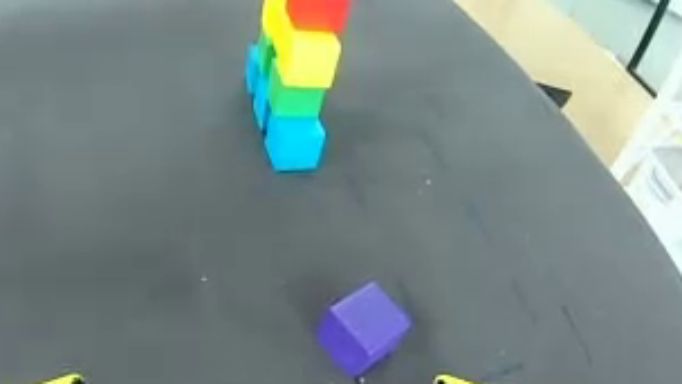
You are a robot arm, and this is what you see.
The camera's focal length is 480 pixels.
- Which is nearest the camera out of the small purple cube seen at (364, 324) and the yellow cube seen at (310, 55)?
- The small purple cube
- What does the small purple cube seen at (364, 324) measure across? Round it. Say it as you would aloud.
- Four centimetres
